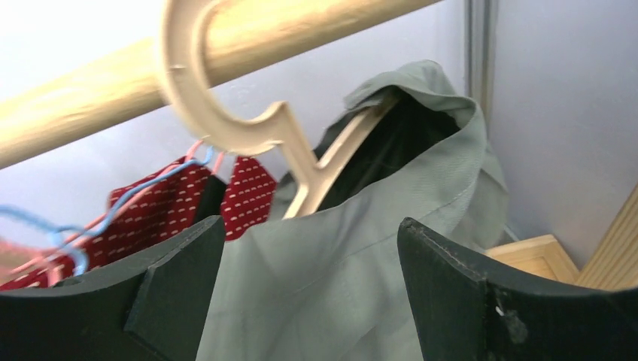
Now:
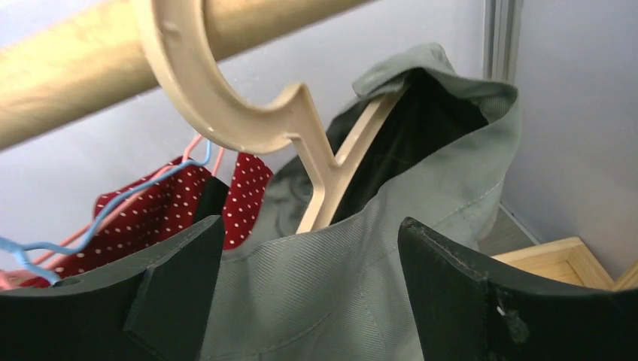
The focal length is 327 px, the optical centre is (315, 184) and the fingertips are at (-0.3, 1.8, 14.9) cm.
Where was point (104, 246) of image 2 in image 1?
[119, 233]
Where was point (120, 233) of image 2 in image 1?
[131, 222]
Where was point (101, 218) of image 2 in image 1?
[115, 209]
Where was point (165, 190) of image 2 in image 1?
[171, 186]
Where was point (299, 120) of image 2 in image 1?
[283, 130]
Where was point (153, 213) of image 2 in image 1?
[161, 206]
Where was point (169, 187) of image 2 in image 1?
[175, 183]
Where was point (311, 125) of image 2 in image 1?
[293, 134]
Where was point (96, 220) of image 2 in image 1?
[111, 211]
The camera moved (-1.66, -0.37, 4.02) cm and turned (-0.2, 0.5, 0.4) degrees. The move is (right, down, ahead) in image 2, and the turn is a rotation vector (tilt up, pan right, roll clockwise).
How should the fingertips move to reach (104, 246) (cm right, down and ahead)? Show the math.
Same point in image 1: (119, 233)
Lens distortion: small
Without the rotation = (119, 233) rotated by (0.2, -0.5, -0.4) degrees = (116, 233)
Shift in y = 233 - 246 = -13 px
Pixels from centre = 233 - 184 = 49 px
Depth = (focal length * move down - pixels from centre * move ahead) / shift = (327 * (-0.37) - 49 * 4.02) / (-13) = (-120.99 - 196.98) / (-13) = -317.97 / (-13) = 24.5 cm
Right of the camera ~ -16.0 cm
Down from the camera ~ 4.7 cm
Offset = (right, down, depth) - fingertips = (-16.0, 4.7, 24.5) - (-0.3, 1.8, 14.9) = (-15.7, 2.9, 9.6) cm
Is that point where the fingertips would close? no
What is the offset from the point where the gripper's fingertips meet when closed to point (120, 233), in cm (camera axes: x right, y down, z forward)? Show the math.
Same point in image 1: (131, 222)
Lens distortion: small
Without the rotation = (131, 222) rotated by (0.2, -0.5, -0.4) degrees = (128, 222)
Shift in y = 222 - 233 = -11 px
Pixels from centre = 222 - 184 = 38 px
Depth = (focal length * move down - pixels from centre * move ahead) / shift = (327 * (-0.37) - 38 * 4.02) / (-11) = (-120.99 - 152.76) / (-11) = -273.75 / (-11) = 24.9 cm
Right of the camera ~ -15.0 cm
Down from the camera ~ 3.8 cm
Offset = (right, down, depth) - fingertips = (-15.0, 3.8, 24.9) - (-0.3, 1.8, 14.9) = (-14.7, 2.0, 10.0) cm
Is that point where the fingertips would close? no
